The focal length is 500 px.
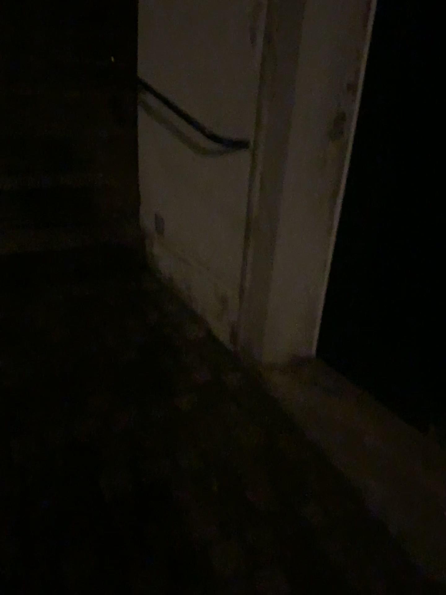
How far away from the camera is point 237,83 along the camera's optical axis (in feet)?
5.23

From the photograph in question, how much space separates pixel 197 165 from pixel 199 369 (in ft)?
2.53

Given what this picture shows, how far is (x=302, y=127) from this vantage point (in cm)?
139

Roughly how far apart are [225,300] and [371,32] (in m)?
0.98

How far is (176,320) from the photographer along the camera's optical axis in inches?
82.2

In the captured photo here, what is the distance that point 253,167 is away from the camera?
1577 mm

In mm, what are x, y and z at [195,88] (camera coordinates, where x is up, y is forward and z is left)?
(742, 1825, 99)

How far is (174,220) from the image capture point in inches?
84.1

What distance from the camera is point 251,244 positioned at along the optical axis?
1668mm

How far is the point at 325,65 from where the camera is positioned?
1.35 meters

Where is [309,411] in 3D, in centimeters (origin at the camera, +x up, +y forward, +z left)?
(-38, 158, -27)

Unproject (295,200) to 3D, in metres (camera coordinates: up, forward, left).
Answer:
(0.27, 1.48, -0.22)

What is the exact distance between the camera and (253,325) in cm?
172

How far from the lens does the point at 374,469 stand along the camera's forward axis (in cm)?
136
